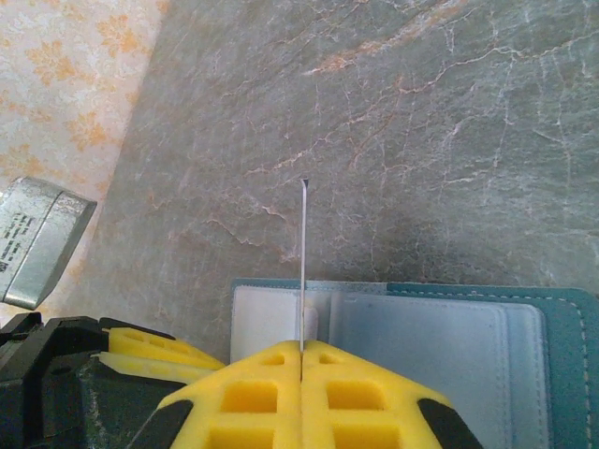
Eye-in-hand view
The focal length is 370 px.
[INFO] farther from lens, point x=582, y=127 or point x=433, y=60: point x=433, y=60
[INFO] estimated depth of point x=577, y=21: 11 cm
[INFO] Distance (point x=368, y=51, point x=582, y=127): 10 cm
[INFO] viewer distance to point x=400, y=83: 15 cm
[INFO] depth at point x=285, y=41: 23 cm
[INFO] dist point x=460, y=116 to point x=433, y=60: 3 cm
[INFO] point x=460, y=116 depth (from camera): 13 cm
